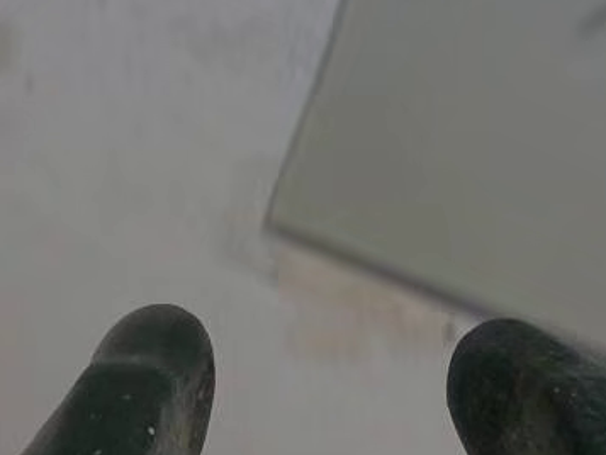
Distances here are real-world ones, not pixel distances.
Euclidean the point at 167,44–the point at 574,112 ... 17cm
which nearer the point at 574,112 vs the point at 29,264 ... the point at 574,112
more distant of the point at 426,170 / the point at 109,377 ... the point at 426,170
